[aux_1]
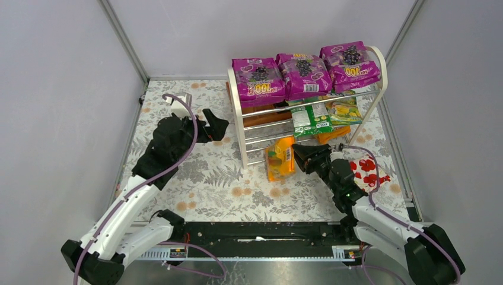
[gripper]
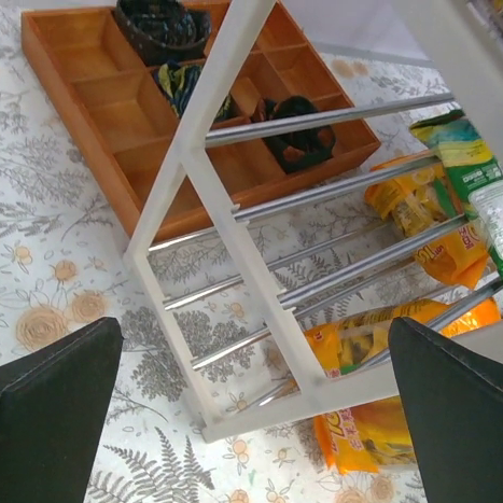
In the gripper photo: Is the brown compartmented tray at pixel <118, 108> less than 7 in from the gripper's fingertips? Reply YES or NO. NO
